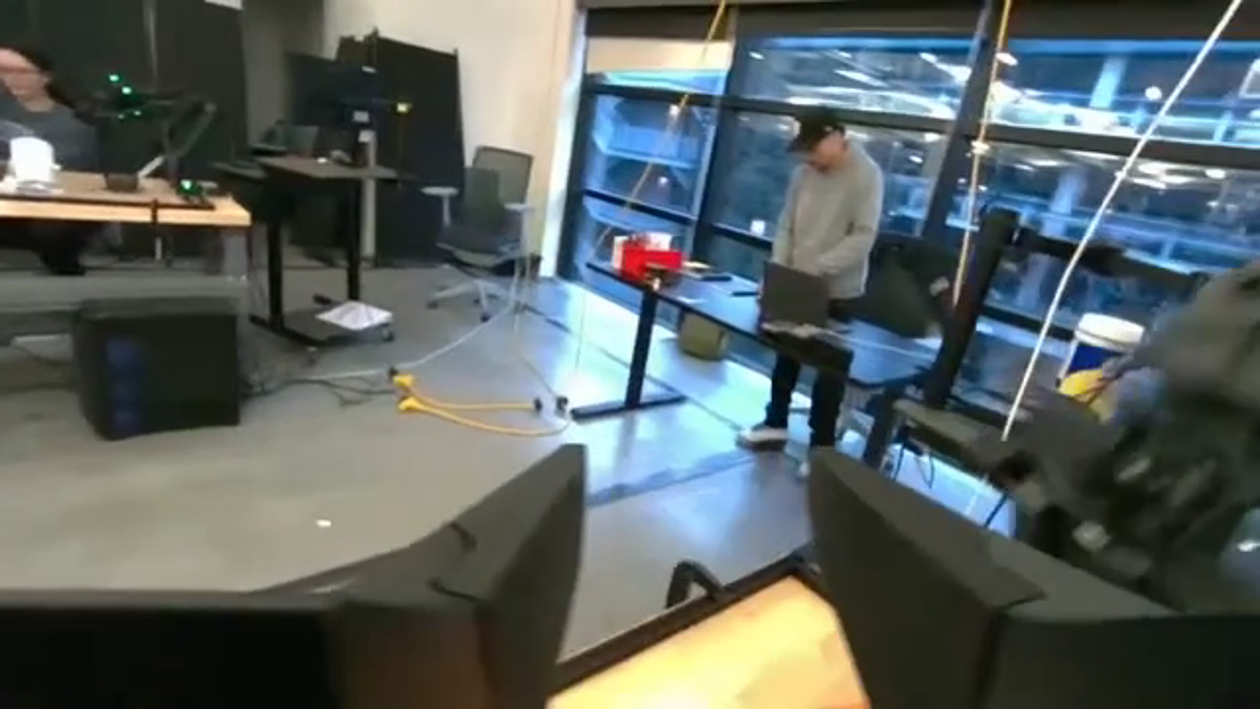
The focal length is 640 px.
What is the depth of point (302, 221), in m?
4.62
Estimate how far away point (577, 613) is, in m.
1.97
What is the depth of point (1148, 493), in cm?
33.6
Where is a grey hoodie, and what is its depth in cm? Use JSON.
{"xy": [833, 207], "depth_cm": 270.0}
